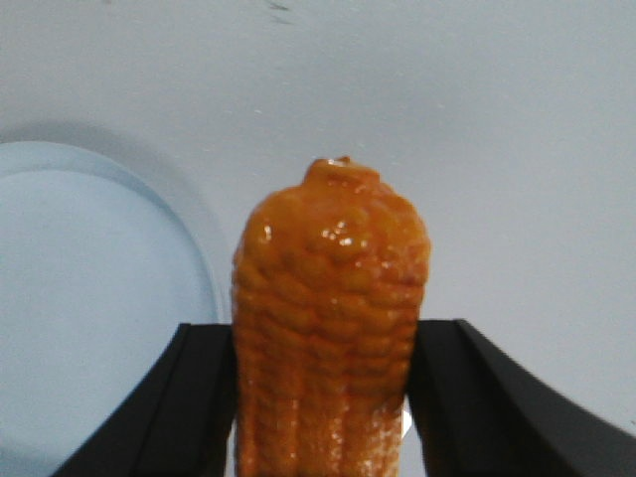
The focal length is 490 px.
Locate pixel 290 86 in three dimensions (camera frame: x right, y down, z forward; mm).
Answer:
(-13, -74, 259)

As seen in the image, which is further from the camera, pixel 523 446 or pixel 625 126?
pixel 625 126

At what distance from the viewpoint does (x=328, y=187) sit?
0.103 m

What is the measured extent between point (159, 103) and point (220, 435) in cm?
20.9

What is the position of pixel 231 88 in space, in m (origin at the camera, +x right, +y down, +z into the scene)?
(-0.044, -0.073, 0.260)

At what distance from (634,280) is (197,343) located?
0.807 ft

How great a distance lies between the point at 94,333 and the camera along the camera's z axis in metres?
0.266

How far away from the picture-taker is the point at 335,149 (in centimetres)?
26.0

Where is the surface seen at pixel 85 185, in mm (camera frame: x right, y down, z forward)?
(-122, -22, 263)

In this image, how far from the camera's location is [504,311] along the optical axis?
26.1 cm

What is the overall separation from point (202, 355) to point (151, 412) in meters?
0.018

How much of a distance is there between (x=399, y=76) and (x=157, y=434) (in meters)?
0.222

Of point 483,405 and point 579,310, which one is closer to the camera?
point 483,405

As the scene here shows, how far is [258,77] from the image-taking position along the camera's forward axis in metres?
0.260

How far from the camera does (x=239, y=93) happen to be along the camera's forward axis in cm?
26.0

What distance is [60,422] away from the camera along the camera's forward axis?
26.8 centimetres

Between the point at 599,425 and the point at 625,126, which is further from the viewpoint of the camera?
the point at 625,126

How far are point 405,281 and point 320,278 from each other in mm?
19

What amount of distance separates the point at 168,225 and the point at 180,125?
0.175ft

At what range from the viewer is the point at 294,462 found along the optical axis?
105 mm

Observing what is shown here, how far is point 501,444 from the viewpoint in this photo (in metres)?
0.079
